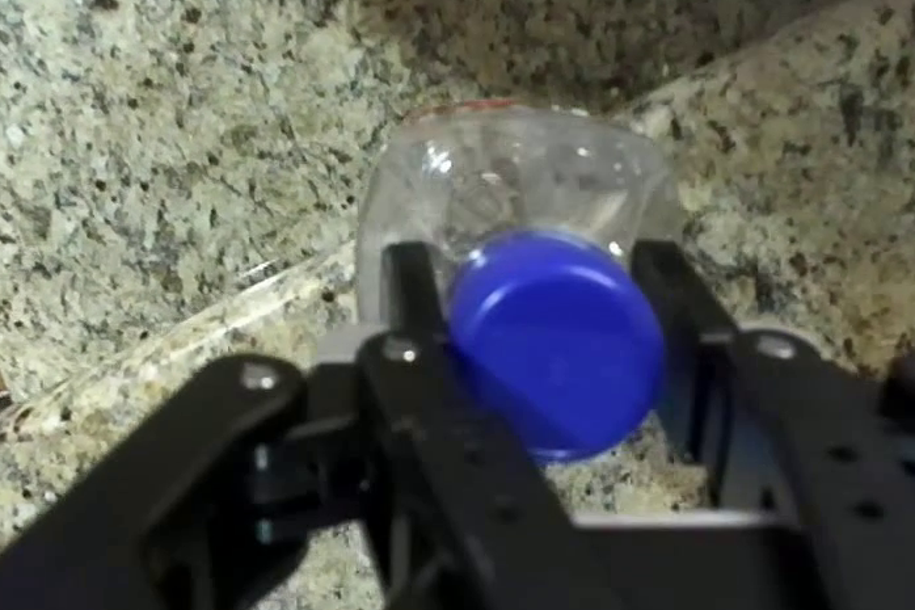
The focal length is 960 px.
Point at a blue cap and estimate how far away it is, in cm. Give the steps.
Location: (553, 323)
Endpoints: (473, 256), (639, 422)
Size in pixels = √((639 - 473)² + (422 - 256)²) = 235 px
Actual size ≈ 3.4 cm
Distance from the camera = focal length × actual size / size in pixels = 960 × 3.4 / 235 = 13.9 cm
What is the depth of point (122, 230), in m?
0.453
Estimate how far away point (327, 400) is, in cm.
12.4
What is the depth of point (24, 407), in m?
0.353
